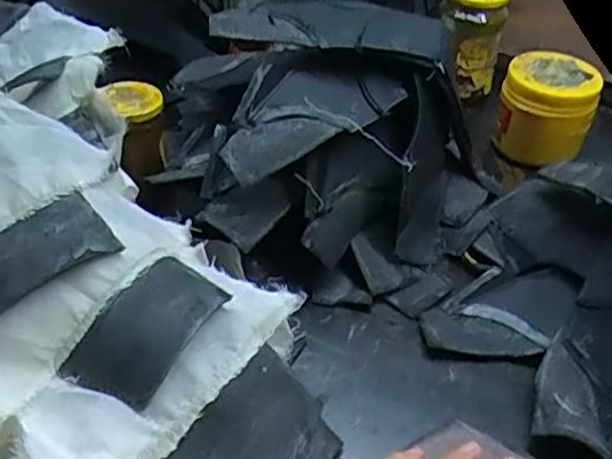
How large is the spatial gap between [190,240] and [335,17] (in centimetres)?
21.6

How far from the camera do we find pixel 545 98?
2.078ft

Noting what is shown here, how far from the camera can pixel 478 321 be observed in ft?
1.690

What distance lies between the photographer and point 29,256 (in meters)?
0.425

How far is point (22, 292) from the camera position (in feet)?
1.368

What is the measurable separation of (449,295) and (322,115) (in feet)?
0.588

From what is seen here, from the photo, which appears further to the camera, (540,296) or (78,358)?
(540,296)

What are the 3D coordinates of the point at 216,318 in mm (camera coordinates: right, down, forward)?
(-59, 59, 435)

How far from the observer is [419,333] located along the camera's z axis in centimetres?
51.0

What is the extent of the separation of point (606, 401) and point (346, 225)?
0.225 meters

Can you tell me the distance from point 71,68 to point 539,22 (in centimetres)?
70.2

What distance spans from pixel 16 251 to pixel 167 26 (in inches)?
18.69

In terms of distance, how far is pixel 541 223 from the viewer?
0.567 m

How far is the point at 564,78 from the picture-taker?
0.646 metres

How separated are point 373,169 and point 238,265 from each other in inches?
5.37

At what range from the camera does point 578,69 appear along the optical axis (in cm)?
65.7

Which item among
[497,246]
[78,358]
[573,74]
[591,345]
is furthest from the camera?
[573,74]

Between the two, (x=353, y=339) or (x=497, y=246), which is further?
(x=497, y=246)

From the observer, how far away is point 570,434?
41.9cm

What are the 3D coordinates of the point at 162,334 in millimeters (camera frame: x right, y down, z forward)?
(-89, 65, 409)

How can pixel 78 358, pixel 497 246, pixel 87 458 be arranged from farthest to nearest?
1. pixel 497 246
2. pixel 78 358
3. pixel 87 458

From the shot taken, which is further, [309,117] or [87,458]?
[309,117]

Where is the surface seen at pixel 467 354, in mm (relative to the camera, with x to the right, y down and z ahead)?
(120, 92, 487)
